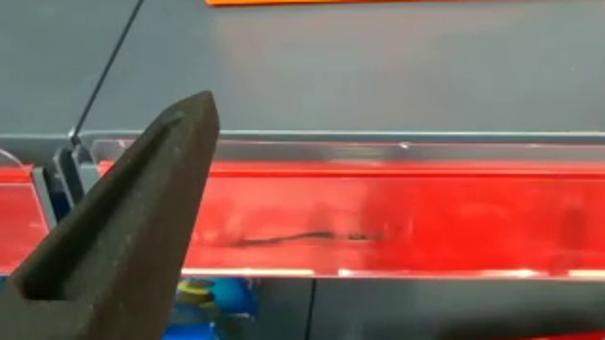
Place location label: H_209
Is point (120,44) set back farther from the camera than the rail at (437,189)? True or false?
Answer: True
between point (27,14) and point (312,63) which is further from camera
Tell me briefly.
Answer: Point (27,14) is farther.
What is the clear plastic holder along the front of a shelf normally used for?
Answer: Holding price labels
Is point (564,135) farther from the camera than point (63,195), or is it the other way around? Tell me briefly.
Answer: I'd go with point (63,195).
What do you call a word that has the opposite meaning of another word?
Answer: An antonym
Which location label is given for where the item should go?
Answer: H_209
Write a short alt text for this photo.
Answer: Dark gripper tip near a red shelf-edge strip
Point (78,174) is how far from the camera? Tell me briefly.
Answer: 9.1 inches from the camera.
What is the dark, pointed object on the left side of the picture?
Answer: A gripper finger
